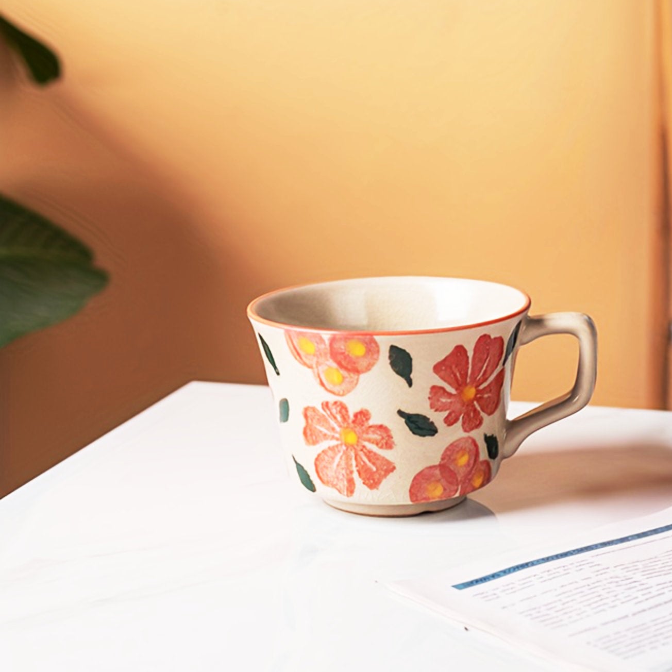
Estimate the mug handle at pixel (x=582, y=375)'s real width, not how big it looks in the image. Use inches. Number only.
1.2

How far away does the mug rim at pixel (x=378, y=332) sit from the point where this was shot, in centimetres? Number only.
49.3

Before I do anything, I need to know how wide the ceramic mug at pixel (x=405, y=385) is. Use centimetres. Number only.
11.0

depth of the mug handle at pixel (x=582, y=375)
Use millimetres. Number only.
543

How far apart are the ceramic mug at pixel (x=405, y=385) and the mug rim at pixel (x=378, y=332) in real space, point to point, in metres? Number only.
0.021

